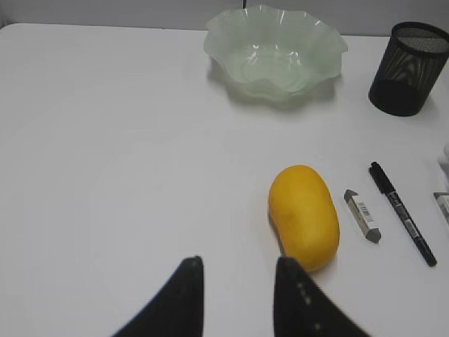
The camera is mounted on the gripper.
Which side of the rectangular eraser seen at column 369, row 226 is the inner side, facing the mango, in the image, right or left? -> left
If the rectangular eraser slides right in the image, does the sideways gap between it and the mango get smaller? -> no
